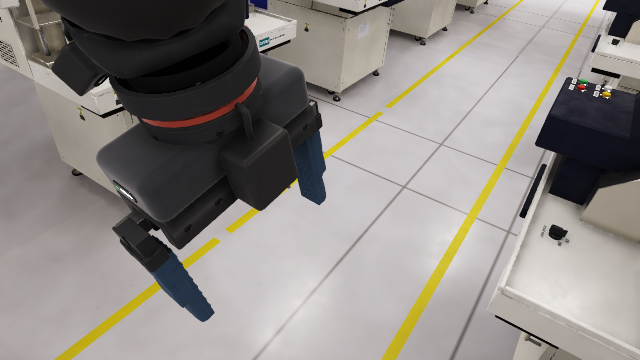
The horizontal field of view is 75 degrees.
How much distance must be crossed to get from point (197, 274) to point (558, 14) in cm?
623.7

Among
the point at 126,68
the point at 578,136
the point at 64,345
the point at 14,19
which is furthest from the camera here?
the point at 64,345

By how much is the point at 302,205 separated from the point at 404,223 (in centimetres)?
54.6

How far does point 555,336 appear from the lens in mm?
818

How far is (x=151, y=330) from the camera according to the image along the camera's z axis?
1.610 meters

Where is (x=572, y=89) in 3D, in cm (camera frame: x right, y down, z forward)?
(68.8, -24.6, 114.5)

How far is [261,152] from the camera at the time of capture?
20.1 centimetres

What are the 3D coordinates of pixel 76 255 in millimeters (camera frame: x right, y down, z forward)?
(-1085, 336, 1873)

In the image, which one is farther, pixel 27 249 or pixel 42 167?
pixel 42 167

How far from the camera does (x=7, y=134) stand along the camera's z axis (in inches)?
101.69

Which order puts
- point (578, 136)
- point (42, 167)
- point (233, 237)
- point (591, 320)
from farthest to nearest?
point (42, 167) > point (233, 237) > point (578, 136) > point (591, 320)

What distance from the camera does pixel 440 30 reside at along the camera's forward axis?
4903 mm

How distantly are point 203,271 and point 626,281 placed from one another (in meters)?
1.522

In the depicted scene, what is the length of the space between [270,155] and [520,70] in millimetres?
4458

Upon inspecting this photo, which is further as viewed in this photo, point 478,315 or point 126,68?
point 478,315

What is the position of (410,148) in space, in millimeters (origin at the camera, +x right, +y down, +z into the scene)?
(601, -209, 2791)

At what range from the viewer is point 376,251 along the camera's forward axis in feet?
6.642

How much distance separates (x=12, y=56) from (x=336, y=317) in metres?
1.590

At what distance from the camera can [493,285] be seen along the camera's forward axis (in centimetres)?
190.9

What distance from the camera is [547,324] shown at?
815 mm

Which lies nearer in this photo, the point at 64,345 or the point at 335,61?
the point at 64,345

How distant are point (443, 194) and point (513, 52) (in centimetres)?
284.6

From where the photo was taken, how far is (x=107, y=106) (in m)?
1.410
